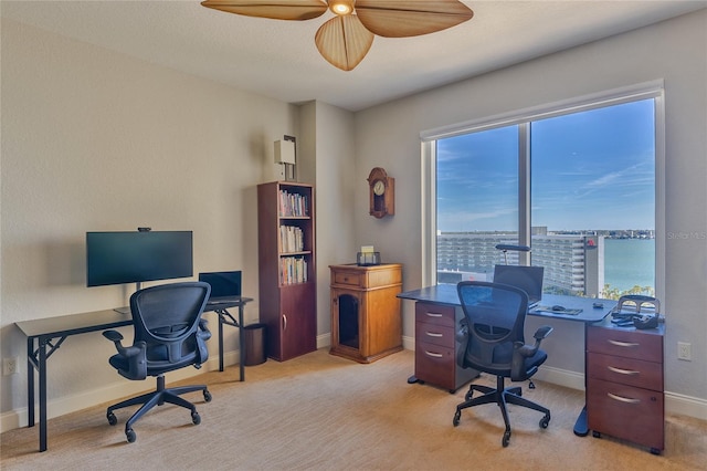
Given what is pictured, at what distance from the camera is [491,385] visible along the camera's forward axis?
3145 mm

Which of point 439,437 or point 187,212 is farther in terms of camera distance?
point 187,212

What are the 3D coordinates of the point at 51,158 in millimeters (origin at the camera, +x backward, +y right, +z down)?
(-2701, -2158, -548)

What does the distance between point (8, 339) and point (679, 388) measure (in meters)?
4.58

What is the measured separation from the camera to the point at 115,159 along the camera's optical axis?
3.00 metres

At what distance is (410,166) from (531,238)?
1450 millimetres

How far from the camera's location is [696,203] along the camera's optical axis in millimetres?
2543

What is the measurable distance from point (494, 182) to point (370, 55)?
1641 mm

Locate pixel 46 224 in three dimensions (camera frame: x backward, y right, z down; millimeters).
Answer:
(-2682, -2174, -74)

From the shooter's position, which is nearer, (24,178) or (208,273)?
(24,178)

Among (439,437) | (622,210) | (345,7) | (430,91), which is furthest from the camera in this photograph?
(430,91)

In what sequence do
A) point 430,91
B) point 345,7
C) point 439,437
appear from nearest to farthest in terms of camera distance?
point 345,7
point 439,437
point 430,91

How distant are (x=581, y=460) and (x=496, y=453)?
0.45 m

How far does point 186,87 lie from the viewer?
11.2 feet

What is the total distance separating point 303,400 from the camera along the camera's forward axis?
2.89 m

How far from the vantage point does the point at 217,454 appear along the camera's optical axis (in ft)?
7.22

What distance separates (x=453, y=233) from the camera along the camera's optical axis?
12.9 ft

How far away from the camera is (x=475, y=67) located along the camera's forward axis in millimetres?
3385

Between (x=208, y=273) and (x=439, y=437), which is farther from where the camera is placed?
(x=208, y=273)

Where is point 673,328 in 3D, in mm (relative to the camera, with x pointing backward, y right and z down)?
(-2639, 2232, 651)

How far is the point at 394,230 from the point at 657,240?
7.57 ft

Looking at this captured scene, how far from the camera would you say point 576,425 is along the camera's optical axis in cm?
245

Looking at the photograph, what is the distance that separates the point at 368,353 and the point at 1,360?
277 cm
